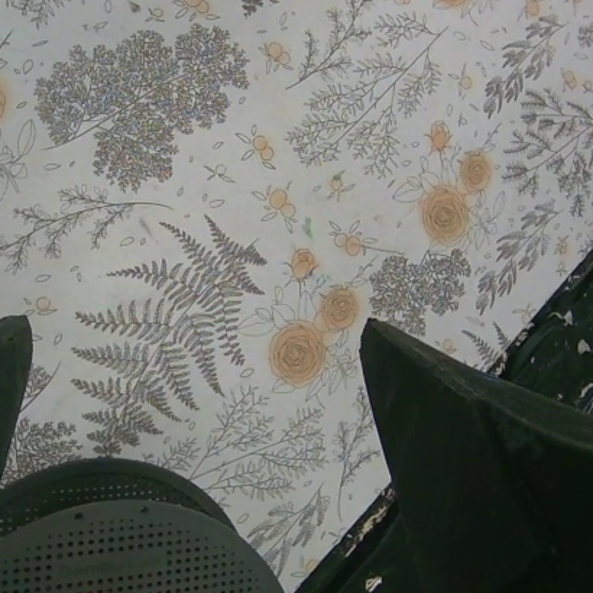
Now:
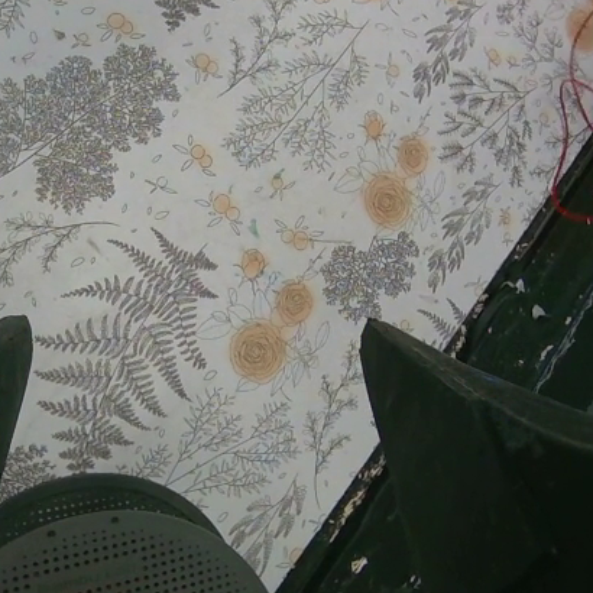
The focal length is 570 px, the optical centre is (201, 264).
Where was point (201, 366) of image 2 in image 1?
[239, 362]
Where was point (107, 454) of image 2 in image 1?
[135, 441]
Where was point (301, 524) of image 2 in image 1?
[320, 535]
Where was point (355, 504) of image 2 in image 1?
[375, 521]
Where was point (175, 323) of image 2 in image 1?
[218, 315]
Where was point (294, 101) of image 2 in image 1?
[362, 102]
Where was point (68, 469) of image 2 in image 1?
[94, 451]
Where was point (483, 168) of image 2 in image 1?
[546, 193]
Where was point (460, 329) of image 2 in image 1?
[502, 355]
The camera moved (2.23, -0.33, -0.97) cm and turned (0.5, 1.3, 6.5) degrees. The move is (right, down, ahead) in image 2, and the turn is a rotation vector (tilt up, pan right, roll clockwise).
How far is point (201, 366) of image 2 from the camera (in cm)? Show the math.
Match in image 1: (239, 362)
Lens distortion: small
Without the rotation = (239, 362) rotated by (-0.5, -1.3, -6.5) degrees = (237, 363)
Parallax in x = 237 - 201 = 36 px
Pixels from centre = 237 - 201 = 36 px
Depth = (focal length * move right - pixels from centre * move ahead) / parallax = (570 * 2.23 - 36 * (-0.97)) / 36 = (1271.1 - (-34.92)) / 36 = 1306.02 / 36 = 36.3 cm
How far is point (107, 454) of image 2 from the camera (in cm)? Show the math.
Match in image 1: (135, 441)
Lens distortion: small
Without the rotation = (135, 441) rotated by (-0.5, -1.3, -6.5) degrees = (143, 454)
Parallax in x = 143 - 107 = 36 px
Pixels from centre = 143 - 201 = -58 px
Depth = (focal length * move right - pixels from centre * move ahead) / parallax = (570 * 2.23 - (-58) * (-0.97)) / 36 = (1271.1 - 56.26) / 36 = 1214.84 / 36 = 33.7 cm
